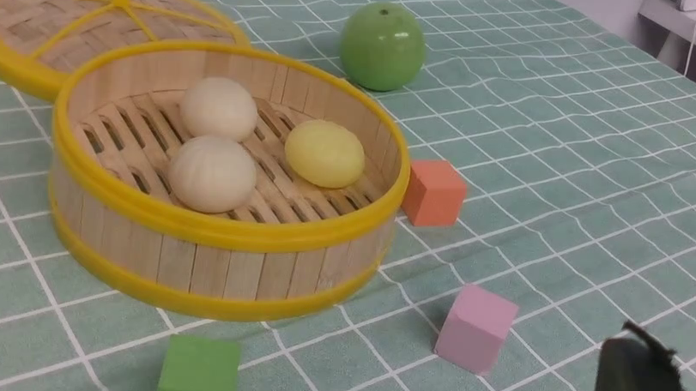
* **pixel of the basket:** (211, 237)
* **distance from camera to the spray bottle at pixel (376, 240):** not found
